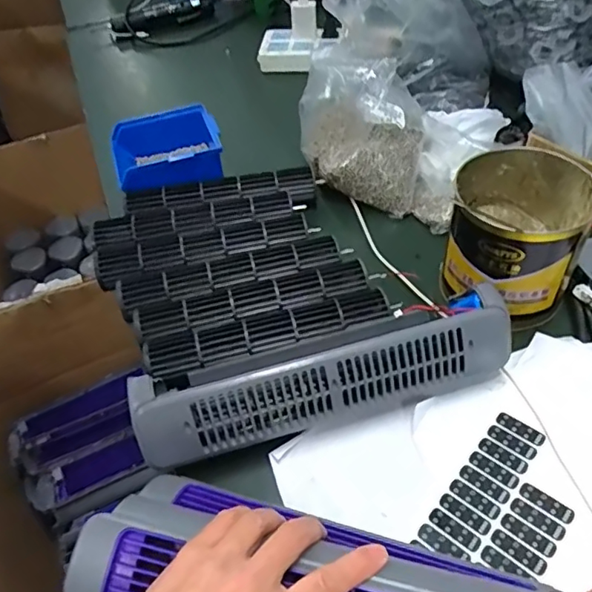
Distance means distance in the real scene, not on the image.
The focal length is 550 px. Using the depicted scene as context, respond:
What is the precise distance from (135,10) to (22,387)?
686 mm

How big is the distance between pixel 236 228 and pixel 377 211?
0.177 meters

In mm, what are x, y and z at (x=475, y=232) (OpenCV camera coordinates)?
(153, -54, 464)

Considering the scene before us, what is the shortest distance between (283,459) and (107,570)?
154 mm

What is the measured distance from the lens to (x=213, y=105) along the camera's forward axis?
3.166ft

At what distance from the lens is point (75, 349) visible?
922 millimetres

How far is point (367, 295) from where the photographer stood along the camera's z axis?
0.510 metres

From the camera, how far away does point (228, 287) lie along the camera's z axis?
53.3 centimetres

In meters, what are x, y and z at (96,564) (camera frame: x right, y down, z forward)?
(-0.125, 0.168, 0.343)

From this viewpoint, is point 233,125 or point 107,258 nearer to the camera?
point 107,258

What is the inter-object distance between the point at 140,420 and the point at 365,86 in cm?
40.2

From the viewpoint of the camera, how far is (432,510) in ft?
1.341

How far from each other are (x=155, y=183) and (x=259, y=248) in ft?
0.563

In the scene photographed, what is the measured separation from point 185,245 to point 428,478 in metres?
0.331

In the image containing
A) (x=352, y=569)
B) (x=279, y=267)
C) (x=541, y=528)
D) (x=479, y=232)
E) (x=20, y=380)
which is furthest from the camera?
(x=20, y=380)

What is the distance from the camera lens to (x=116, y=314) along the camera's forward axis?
2.988ft

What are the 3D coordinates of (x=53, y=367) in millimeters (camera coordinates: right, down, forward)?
(-412, 122, 938)

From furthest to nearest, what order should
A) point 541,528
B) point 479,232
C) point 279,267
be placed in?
1. point 279,267
2. point 479,232
3. point 541,528

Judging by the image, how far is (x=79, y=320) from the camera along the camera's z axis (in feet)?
2.895

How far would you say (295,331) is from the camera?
0.492m

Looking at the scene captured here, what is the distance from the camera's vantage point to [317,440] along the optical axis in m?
0.451

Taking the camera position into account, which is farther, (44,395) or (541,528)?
(44,395)

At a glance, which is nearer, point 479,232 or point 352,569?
point 352,569
